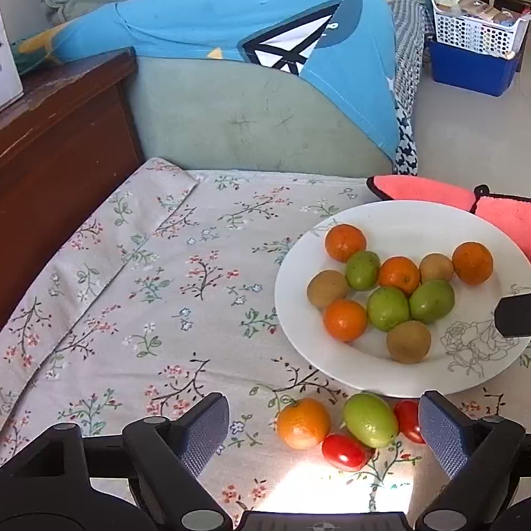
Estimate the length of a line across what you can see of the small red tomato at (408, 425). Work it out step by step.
Physical span ≈ 2.6 cm
Opposite edges: (404, 399), (411, 441)
Span in pixels = √((411 - 404)² + (441 - 399)²) = 43 px
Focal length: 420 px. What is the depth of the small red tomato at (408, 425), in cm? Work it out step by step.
Depth = focal length × physical span / span in pixels = 420 × 2.6 / 43 = 25.4 cm
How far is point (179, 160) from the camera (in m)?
0.49
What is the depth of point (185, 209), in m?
0.44
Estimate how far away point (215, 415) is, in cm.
12.4
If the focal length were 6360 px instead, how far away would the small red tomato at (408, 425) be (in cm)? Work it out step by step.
Depth = focal length × physical span / span in pixels = 6360 × 2.6 / 43 = 384.6 cm
